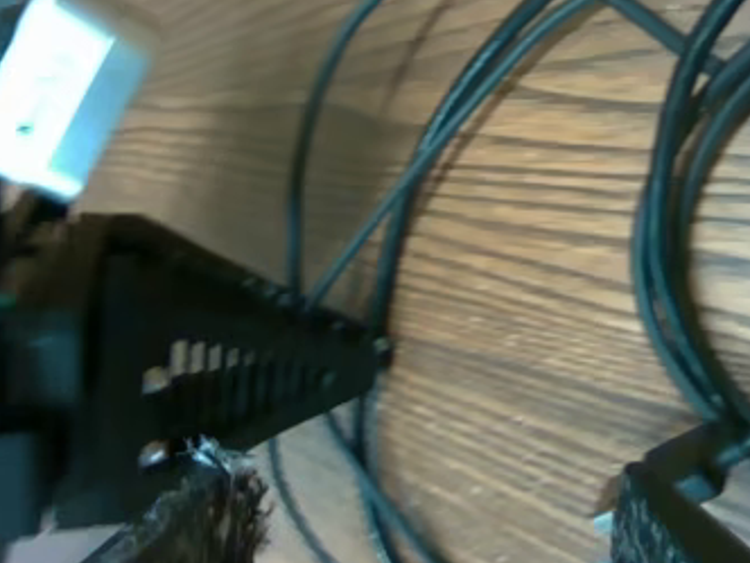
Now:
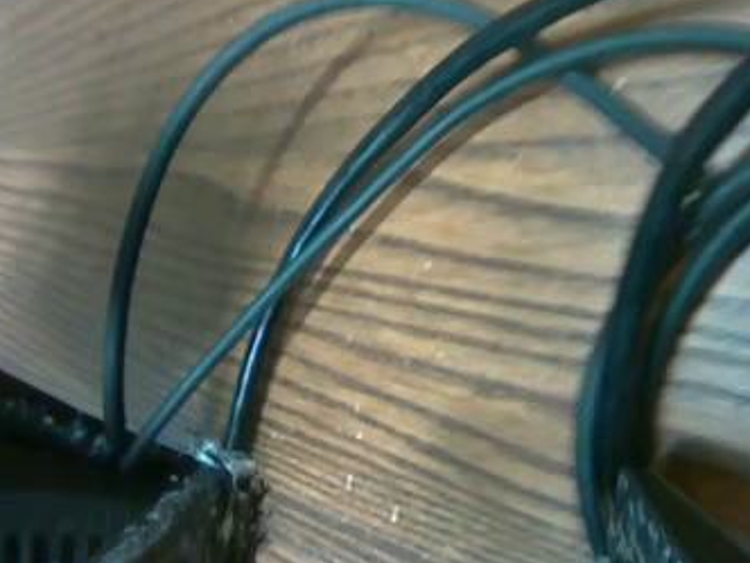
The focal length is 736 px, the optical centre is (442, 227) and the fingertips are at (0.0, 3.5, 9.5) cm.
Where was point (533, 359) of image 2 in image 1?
[614, 215]
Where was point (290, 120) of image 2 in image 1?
[402, 58]
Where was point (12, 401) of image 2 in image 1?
[223, 268]
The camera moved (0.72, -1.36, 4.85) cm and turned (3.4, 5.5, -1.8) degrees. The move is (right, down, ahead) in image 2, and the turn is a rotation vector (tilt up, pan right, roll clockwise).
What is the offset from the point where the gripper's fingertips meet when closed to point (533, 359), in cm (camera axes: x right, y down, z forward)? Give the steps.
In image 1: (614, 215)
Lens distortion: small
Corrected for the turn = (614, 215) rotated by (-3.4, -5.5, 1.8) degrees = (541, 263)
Disparity in y = 263 - 359 = -96 px
Pixels from centre = 263 - 227 = 36 px
Depth = (focal length * move down - pixels from centre * move ahead) / disparity = (736 * (-1.36) - 36 * 4.85) / (-96) = (-1000.96 - 174.6) / (-96) = -1175.56 / (-96) = 12.2 cm
Right of the camera = (x - centre x) * depth / focal length = (533 - 442) * 12.2 / 736 = 1.5 cm
Down from the camera = (y - centre y) * depth / focal length = (359 - 227) * 12.2 / 736 = 2.2 cm
Offset = (right, down, depth) - fingertips = (1.5, 2.2, 12.2) - (0.0, 3.5, 9.5) = (1.5, -1.3, 2.7) cm
Is that point where the fingertips would close? no
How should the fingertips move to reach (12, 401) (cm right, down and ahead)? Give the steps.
In image 1: (223, 268)
Lens distortion: small
Corrected for the turn = (223, 268) rotated by (-3.4, -5.5, 1.8) degrees = (140, 306)
Disparity in x = 140 - 12 = 128 px
Pixels from centre = 140 - 442 = -302 px
Depth = (focal length * move right - pixels from centre * move ahead) / disparity = (736 * 0.72 - (-302) * 4.85) / 128 = (529.92 - (-1464.7)) / 128 = 1994.62 / 128 = 15.6 cm
Right of the camera = (x - centre x) * depth / focal length = (12 - 442) * 15.6 / 736 = -9.1 cm
Down from the camera = (y - centre y) * depth / focal length = (401 - 227) * 15.6 / 736 = 3.7 cm
Offset = (right, down, depth) - fingertips = (-9.1, 3.7, 15.6) - (0.0, 3.5, 9.5) = (-9.1, 0.2, 6.1) cm
Is that point where the fingertips would close? no
